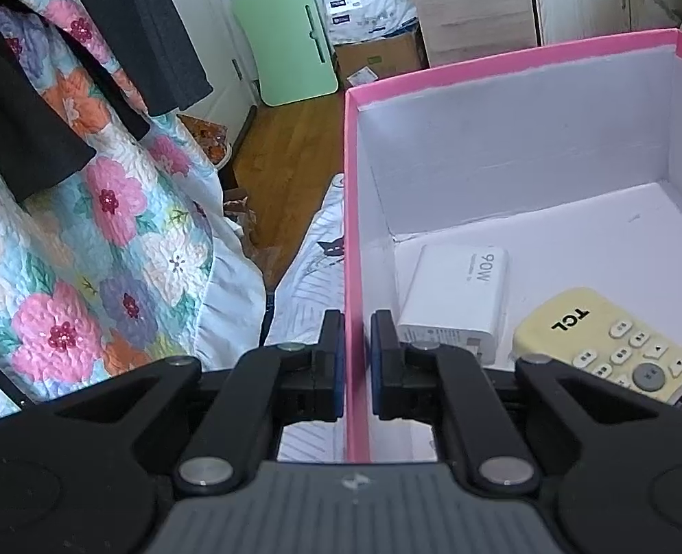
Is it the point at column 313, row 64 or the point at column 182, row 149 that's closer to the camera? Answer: the point at column 182, row 149
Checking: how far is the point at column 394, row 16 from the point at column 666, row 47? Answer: 1.856 m
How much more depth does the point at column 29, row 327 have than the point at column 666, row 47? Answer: 0.388 m
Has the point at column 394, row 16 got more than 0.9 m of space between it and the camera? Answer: yes
